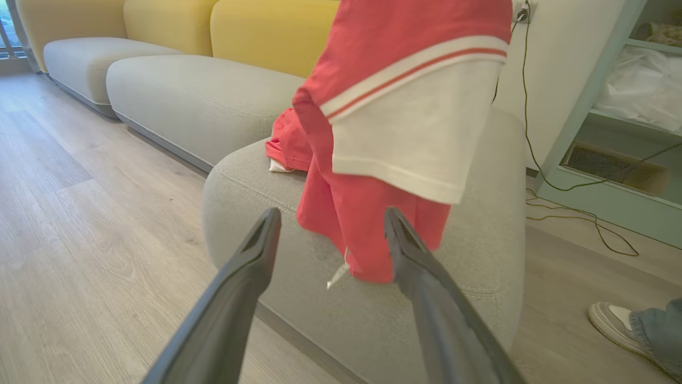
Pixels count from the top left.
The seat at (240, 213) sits 43.2 centimeters from the camera.
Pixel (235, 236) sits 45.1 centimeters from the camera.
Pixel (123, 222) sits 79.2 centimeters from the camera.
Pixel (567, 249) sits 90.5 centimeters from the camera.
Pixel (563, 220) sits 105.9 centimeters from the camera.
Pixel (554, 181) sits 114.9 centimeters from the camera.
